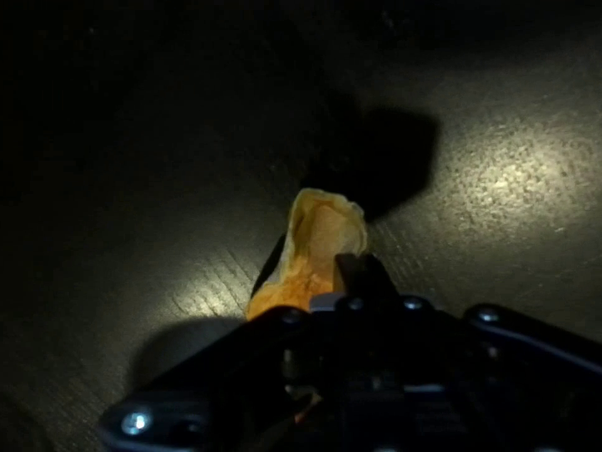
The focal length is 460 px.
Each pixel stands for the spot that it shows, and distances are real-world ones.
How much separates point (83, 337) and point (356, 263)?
145mm

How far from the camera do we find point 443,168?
17.4 centimetres

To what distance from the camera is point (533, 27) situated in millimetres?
154

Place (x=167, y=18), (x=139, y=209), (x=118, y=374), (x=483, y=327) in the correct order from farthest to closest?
(x=118, y=374) → (x=139, y=209) → (x=167, y=18) → (x=483, y=327)

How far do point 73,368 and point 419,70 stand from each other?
21.1cm

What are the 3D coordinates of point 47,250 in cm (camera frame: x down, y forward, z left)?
(1.1, 19.9, 11.2)

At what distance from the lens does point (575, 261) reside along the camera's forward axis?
188 mm

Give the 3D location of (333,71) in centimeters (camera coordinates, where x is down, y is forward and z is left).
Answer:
(-5.4, 16.2, -1.1)

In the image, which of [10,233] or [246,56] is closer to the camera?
[246,56]

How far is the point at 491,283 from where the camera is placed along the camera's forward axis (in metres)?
0.194

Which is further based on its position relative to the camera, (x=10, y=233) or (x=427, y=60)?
(x=10, y=233)

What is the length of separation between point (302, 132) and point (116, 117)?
2.79 inches

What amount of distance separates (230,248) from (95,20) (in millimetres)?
98

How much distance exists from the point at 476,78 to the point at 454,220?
0.174 feet

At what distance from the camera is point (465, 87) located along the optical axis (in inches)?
6.39

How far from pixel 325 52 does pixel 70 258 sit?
0.139 m

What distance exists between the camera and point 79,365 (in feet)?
0.740

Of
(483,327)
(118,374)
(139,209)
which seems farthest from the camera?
(118,374)

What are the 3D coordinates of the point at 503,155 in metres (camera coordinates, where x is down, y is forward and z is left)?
(-0.026, 0.171, -0.073)

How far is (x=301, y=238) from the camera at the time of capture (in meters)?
0.175

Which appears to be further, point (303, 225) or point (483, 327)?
point (303, 225)

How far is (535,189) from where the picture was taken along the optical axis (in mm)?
176

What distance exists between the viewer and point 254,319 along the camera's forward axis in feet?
0.391
